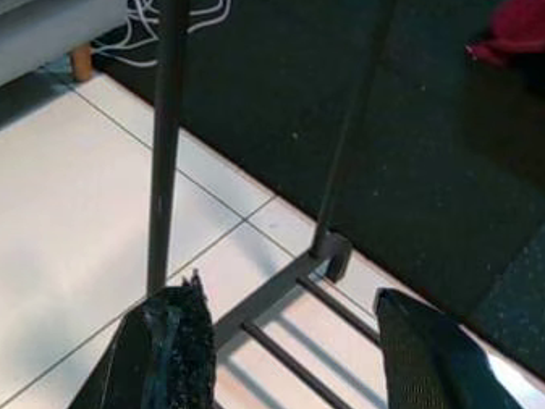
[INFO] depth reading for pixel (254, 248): 998 mm
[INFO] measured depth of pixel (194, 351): 91 mm
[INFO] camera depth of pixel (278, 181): 1074 mm
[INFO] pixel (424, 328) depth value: 92 mm
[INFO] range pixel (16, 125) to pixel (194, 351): 1122 mm
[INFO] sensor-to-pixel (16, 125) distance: 1113 mm
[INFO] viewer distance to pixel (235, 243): 1003 mm
